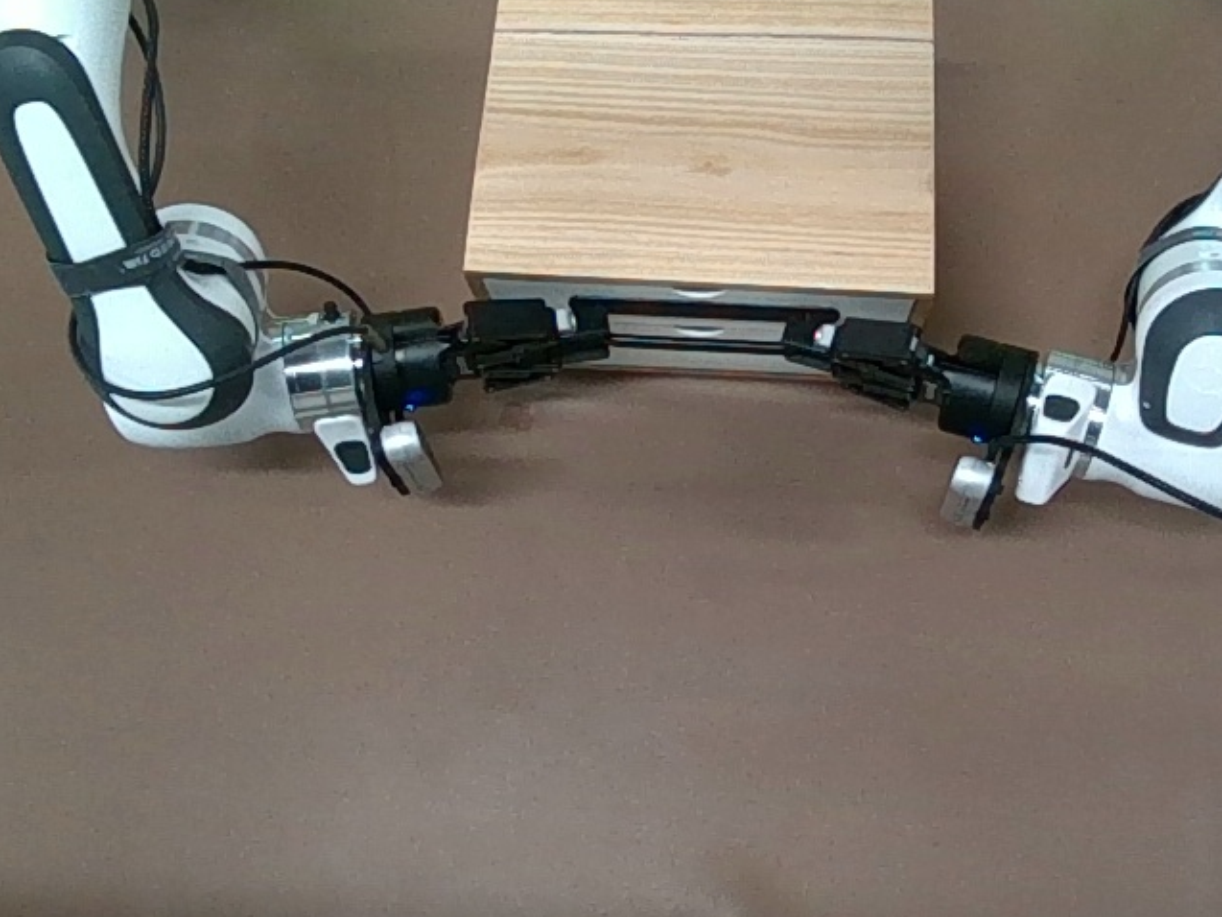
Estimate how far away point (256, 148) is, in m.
1.20
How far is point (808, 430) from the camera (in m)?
1.11
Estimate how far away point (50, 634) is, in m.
1.05
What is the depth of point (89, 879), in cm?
98.7
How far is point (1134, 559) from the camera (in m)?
1.07
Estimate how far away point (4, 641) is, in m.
1.05
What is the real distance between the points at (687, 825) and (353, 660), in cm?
30.7
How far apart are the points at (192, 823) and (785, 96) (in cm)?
74.4
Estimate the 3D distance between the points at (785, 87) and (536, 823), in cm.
61.5
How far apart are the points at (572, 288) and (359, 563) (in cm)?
32.3
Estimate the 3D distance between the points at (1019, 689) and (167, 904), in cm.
69.9
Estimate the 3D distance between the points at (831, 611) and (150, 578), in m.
0.58
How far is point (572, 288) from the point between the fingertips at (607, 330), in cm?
4.5
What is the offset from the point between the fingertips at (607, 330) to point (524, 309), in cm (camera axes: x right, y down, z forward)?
-5.6, -1.3, -5.1
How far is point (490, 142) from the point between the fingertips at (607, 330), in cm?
16.9
